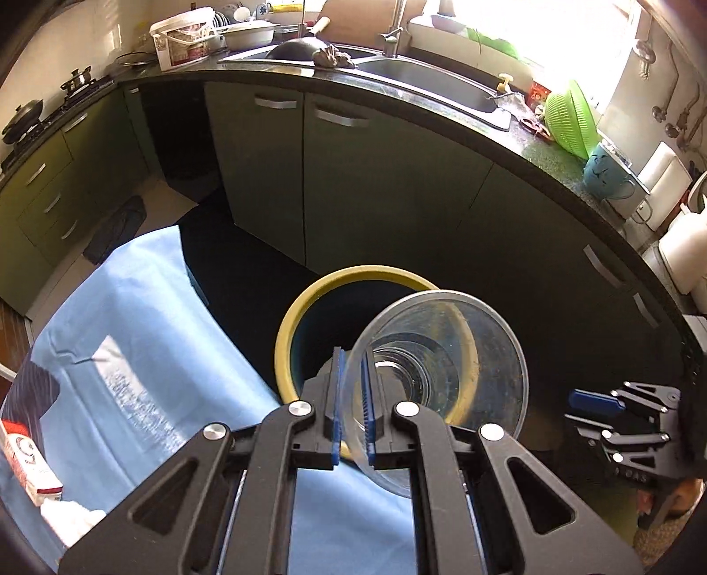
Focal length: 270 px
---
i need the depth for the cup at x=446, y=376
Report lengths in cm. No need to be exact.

17

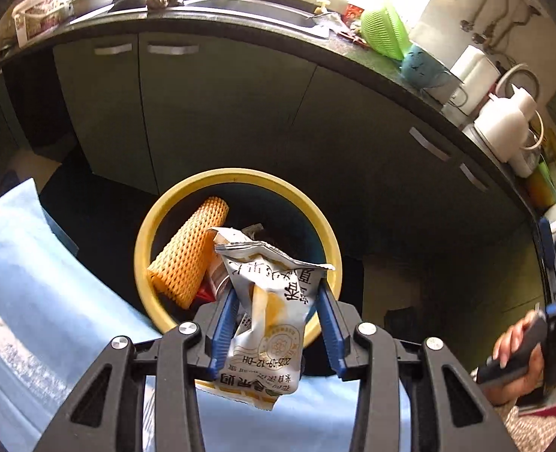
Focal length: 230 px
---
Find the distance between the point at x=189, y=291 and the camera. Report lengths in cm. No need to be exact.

22

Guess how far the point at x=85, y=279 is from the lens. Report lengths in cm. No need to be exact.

17

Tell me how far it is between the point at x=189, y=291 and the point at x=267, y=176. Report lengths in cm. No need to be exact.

17

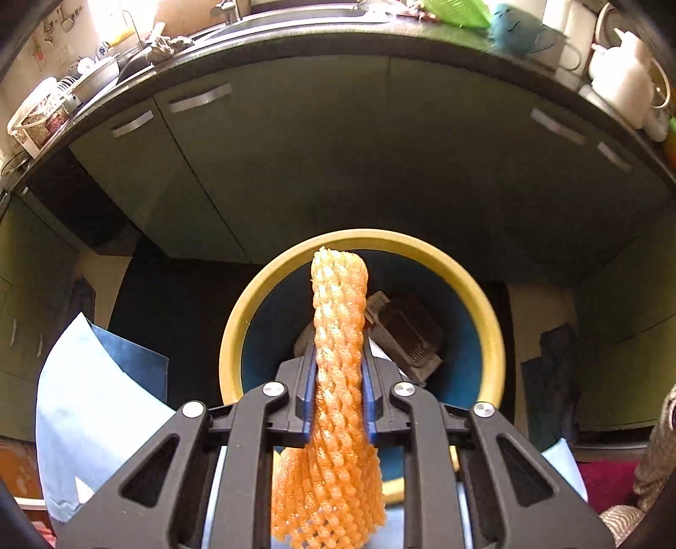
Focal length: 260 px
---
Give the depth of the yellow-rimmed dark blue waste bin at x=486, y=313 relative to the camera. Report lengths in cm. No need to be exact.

19

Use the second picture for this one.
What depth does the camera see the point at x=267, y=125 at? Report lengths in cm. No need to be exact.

48

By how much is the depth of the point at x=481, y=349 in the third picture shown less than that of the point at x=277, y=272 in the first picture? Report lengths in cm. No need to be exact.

84

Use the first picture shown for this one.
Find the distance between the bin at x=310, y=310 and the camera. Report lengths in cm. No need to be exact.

31

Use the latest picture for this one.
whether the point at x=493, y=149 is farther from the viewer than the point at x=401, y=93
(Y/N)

Y.

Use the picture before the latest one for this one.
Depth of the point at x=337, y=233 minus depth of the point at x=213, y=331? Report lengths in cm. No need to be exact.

71

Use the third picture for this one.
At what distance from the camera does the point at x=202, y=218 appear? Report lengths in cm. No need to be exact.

65

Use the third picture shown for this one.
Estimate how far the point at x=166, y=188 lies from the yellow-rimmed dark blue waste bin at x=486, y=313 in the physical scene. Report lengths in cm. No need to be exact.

70

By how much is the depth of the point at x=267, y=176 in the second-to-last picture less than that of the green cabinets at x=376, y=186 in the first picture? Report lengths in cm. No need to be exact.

27

